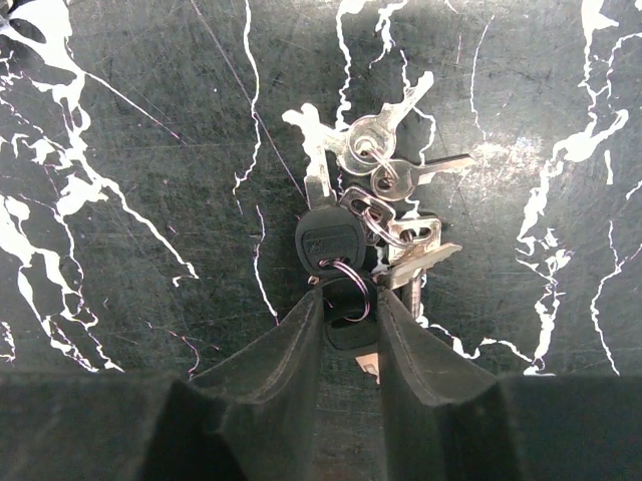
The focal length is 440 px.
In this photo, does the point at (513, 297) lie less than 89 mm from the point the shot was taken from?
no

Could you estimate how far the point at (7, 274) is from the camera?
170 mm

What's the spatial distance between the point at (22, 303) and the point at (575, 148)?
205 mm

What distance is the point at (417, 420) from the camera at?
61 mm

